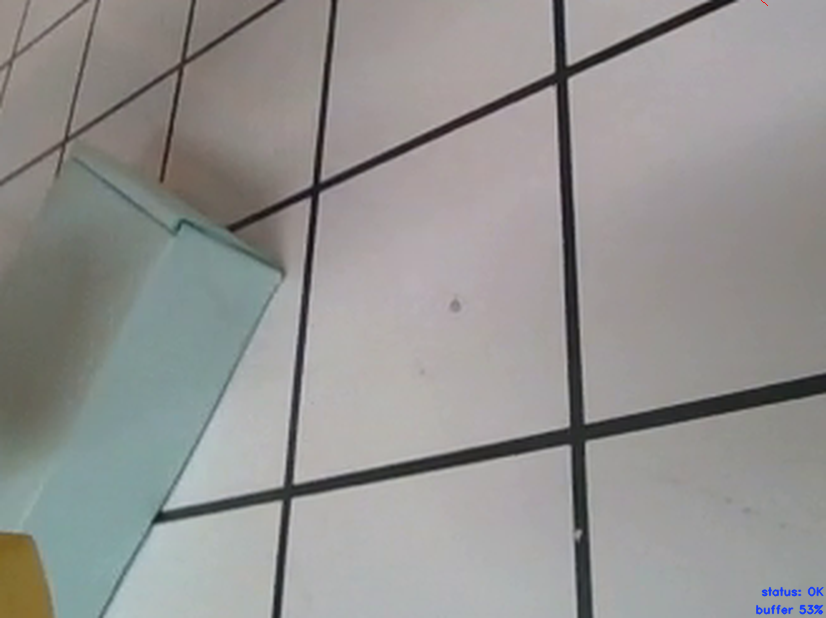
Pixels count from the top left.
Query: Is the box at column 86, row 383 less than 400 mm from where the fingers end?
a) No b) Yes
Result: b
